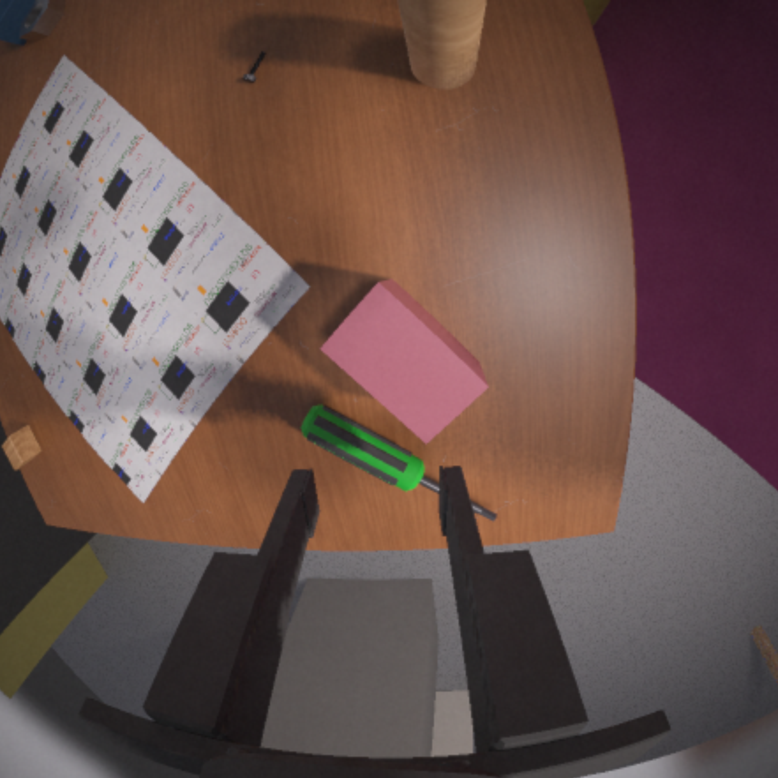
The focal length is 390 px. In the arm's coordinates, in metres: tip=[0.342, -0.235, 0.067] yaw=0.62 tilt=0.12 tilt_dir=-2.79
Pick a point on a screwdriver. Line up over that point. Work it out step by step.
Screwdriver: pixel (371, 452)
Going straight down, the gripper lands at: (394, 428)
Error right in the image ≈ -0.010 m
Error up in the image ≈ -0.005 m
Image right, in the arm's axes = (cos(yaw), sin(yaw)) = (cos(0.62), sin(0.62)) = (0.814, 0.581)
Image up, in the arm's axes = (-sin(yaw), cos(yaw)) = (-0.581, 0.814)
Move = error right * image right + error up * image up = -0.010 * (0.814, 0.581) + (-0.005) * (-0.581, 0.814) = (-0.005, -0.010) m
Goal = tip + move = (0.342, -0.235) + (-0.005, -0.010) = (0.337, -0.245) m
Distance to move = sqrt((-0.005)^2 + (-0.010)^2) = 0.011 m
Already lined up (within 0.02 m)? 0.011 < 0.02, so yes
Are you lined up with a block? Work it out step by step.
Block: pixel (406, 360)
Going straight down, the gripper lands at: (394, 428)
Error right in the image ≈ 0.010 m
Error up in the image ≈ 0.046 m
Image right, in the arm's axes = (cos(yaw), sin(yaw)) = (cos(0.62), sin(0.62)) = (0.814, 0.581)
Image up, in the arm's axes = (-sin(yaw), cos(yaw)) = (-0.581, 0.814)
Move = error right * image right + error up * image up = 0.010 * (0.814, 0.581) + 0.046 * (-0.581, 0.814) = (-0.019, 0.043) m
Goal = tip + move = (0.342, -0.235) + (-0.019, 0.043) = (0.323, -0.192) m
Distance to move = sqrt((-0.019)^2 + 0.043^2) = 0.047 m
Lined up (within 0.02 m)? 0.047 >= 0.02, so no
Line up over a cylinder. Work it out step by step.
Cylinder: pixel (443, 39)
Going straight down, the gripper lands at: (394, 428)
Error right in the image ≈ 0.027 m
Error up in the image ≈ 0.171 m
Image right, in the arm's axes = (cos(yaw), sin(yaw)) = (cos(0.62), sin(0.62)) = (0.814, 0.581)
Image up, in the arm's axes = (-sin(yaw), cos(yaw)) = (-0.581, 0.814)
Move = error right * image right + error up * image up = 0.027 * (0.814, 0.581) + 0.171 * (-0.581, 0.814) = (-0.077, 0.155) m
Goal = tip + move = (0.342, -0.235) + (-0.077, 0.155) = (0.265, -0.080) m
Distance to move = sqrt((-0.077)^2 + 0.155^2) = 0.173 m
Already lined up (within 0.02 m)? 0.173 >= 0.02, so no
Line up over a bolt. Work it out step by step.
Bolt: pixel (254, 67)
Going straight down, the gripper lands at: (394, 428)
Error right in the image ≈ -0.066 m
Error up in the image ≈ 0.197 m
Image right, in the arm's axes = (cos(yaw), sin(yaw)) = (cos(0.62), sin(0.62)) = (0.814, 0.581)
Image up, in the arm's axes = (-sin(yaw), cos(yaw)) = (-0.581, 0.814)
Move = error right * image right + error up * image up = -0.066 * (0.814, 0.581) + 0.197 * (-0.581, 0.814) = (-0.168, 0.122) m
Goal = tip + move = (0.342, -0.235) + (-0.168, 0.122) = (0.174, -0.113) m
Distance to move = sqrt((-0.168)^2 + 0.122^2) = 0.208 m
Already lined up (within 0.02 m)? 0.208 >= 0.02, so no
